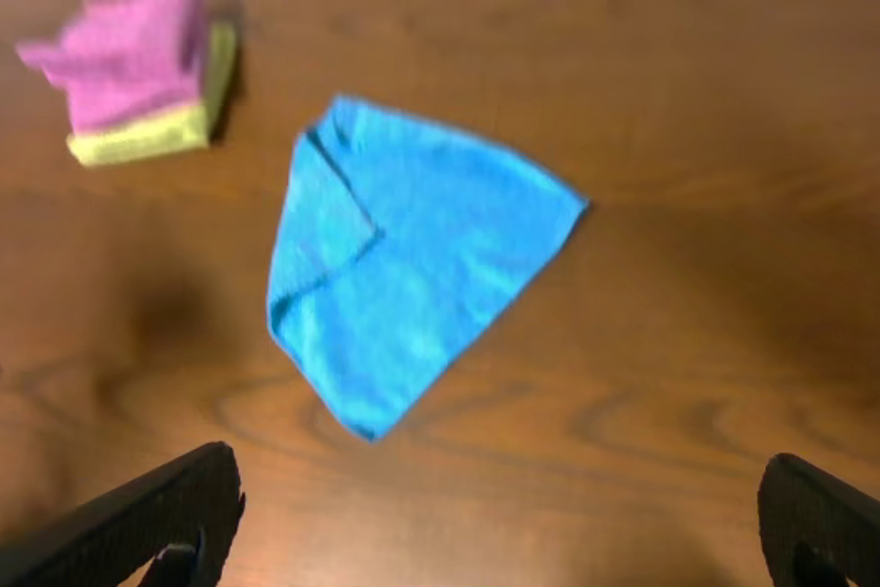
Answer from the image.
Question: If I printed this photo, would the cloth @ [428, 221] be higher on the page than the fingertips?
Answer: yes

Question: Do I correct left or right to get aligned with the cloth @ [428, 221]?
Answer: left

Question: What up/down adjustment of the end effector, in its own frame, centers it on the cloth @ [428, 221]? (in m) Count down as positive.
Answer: 0.081

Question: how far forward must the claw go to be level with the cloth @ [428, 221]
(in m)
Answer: 0.437

